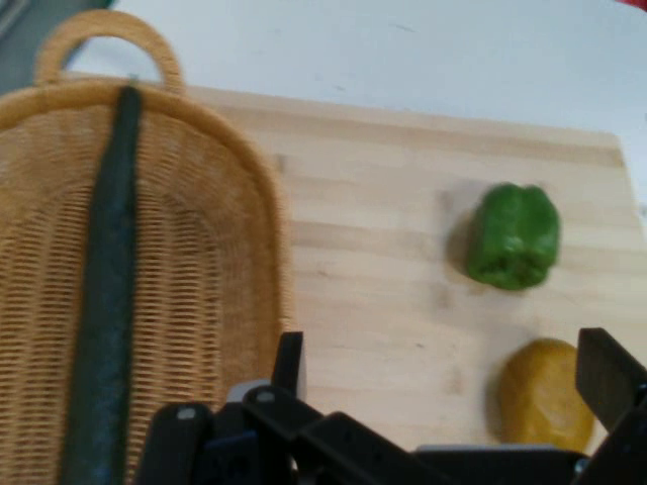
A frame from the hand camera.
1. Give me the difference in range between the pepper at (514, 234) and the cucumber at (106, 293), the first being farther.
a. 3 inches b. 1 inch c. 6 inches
a. 3 inches
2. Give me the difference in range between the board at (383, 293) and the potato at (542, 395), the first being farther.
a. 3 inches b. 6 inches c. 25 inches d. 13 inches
a. 3 inches
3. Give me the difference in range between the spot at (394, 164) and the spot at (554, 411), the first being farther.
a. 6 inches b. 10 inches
a. 6 inches
